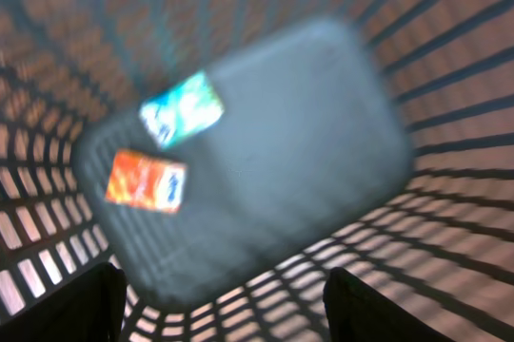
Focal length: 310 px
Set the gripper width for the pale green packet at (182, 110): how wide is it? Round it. 5 cm
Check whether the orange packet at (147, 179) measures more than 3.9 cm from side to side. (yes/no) yes
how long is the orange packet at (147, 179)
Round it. 7 cm
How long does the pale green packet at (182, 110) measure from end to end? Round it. 8 cm
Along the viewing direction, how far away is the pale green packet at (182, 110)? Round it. 32 cm
